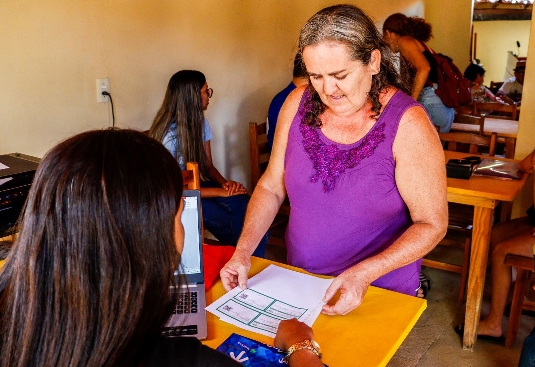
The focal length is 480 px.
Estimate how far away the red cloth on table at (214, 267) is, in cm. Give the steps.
Endpoints: (206, 244), (206, 290)
Actual size ≈ 15.2 cm
Apparent size = 290 − 244 = 46 px
Distance from the camera = focal length × actual size / apparent size = 480 × 15.2 / 46 = 158.6 cm
